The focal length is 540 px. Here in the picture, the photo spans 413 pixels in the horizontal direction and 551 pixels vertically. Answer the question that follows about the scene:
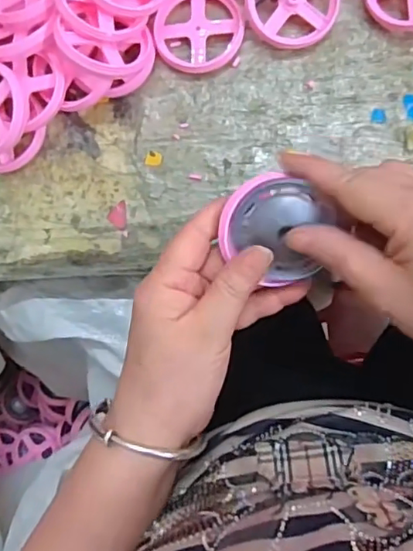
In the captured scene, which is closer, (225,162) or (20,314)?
(225,162)

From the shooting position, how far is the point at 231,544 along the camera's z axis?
0.806 ft

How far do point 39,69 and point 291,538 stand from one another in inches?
13.04

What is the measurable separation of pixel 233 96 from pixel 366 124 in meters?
0.094

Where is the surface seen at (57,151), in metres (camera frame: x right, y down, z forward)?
(-0.109, -0.092, 0.387)

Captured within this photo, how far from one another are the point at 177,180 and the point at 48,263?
0.108 m

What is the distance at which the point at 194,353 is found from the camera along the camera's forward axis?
0.928 ft

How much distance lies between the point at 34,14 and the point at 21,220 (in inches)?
5.71

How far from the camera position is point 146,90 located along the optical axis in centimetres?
37.8

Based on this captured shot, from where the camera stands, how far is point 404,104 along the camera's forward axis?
355 millimetres

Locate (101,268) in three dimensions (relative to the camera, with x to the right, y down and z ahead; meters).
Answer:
(-0.073, -0.006, 0.383)

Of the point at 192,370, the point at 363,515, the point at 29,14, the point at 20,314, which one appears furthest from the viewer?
the point at 20,314

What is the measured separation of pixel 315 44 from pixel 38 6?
195 mm

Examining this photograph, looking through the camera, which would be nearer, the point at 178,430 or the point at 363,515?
the point at 363,515

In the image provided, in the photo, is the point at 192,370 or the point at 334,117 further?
the point at 334,117

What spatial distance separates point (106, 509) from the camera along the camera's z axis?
288mm

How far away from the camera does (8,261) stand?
1.270 feet

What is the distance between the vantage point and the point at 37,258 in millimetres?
386

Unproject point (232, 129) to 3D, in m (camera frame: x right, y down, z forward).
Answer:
(0.018, -0.103, 0.370)

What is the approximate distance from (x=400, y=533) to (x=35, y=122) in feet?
1.031

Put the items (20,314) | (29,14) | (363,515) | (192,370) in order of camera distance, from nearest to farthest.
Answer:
(363,515)
(192,370)
(29,14)
(20,314)

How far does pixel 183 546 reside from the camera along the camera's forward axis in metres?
0.254

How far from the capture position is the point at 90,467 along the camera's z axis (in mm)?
298
